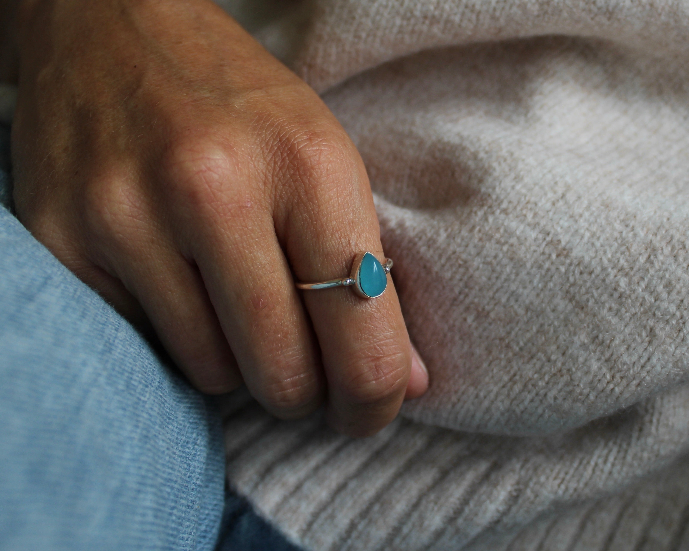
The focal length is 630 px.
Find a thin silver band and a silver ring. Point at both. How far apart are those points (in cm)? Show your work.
Thin silver band: at (339, 280), depth: about 12.8 cm
Silver ring: at (360, 277), depth: about 12.7 cm
Difference in the image plane: about 0.4 cm
Depth difference = 12.8 - 12.7 = 0.1 cm
Distance = sqrt(difference in the image plane^2 + depth difference^2) = sqrt(0.4^2 + 0.1^2) = 0.4 cm
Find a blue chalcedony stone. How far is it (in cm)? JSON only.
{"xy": [371, 276], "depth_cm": 12.9}
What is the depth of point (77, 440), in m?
0.102
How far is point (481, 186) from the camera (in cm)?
14.6
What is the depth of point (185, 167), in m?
0.124
